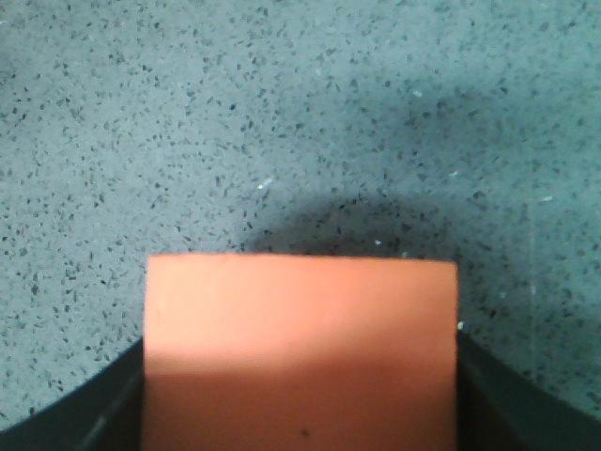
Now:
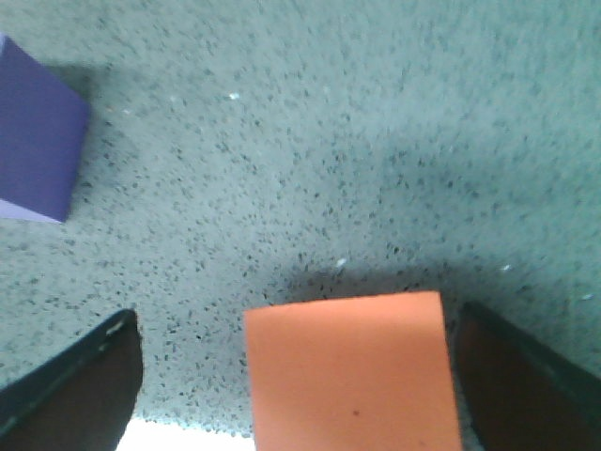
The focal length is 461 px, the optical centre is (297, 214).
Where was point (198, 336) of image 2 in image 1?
[103, 281]
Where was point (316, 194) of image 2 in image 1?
[232, 107]
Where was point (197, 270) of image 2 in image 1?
[96, 204]
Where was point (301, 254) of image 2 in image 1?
[219, 177]
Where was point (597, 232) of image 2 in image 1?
[557, 124]
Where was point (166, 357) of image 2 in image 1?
[67, 308]
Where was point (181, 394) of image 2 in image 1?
[88, 348]
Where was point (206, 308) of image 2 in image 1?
[109, 248]
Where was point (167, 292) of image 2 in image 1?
[62, 233]
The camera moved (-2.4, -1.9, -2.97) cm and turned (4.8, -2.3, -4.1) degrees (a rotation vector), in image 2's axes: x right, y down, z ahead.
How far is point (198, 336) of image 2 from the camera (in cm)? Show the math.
Match in image 1: (103, 281)
Lens distortion: small
Corrected for the turn = (103, 281) rotated by (-4.8, 2.3, 4.1) degrees = (116, 306)
Parallax in x = 116 − 198 = -82 px
Pixels from centre = 116 − 297 = -181 px
Depth = (focal length × move right − pixels from centre × move ahead) ÷ parallax = (461 × (-2.4) − (-181) × (-2.97)) ÷ (-82) = (-1106.4 − 537.57) ÷ (-82) = -1643.97 ÷ (-82) = 20.0 cm
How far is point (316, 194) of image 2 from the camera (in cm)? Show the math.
Match in image 1: (232, 107)
Lens distortion: small
Corrected for the turn = (232, 107) rotated by (-4.8, 2.3, 4.1) degrees = (258, 144)
Parallax in x = 258 − 316 = -58 px
Pixels from centre = 258 − 297 = -39 px
Depth = (focal length × move right − pixels from centre × move ahead) ÷ parallax = (461 × (-2.4) − (-39) × (-2.97)) ÷ (-58) = (-1106.4 − 115.83) ÷ (-58) = -1222.23 ÷ (-58) = 21.1 cm
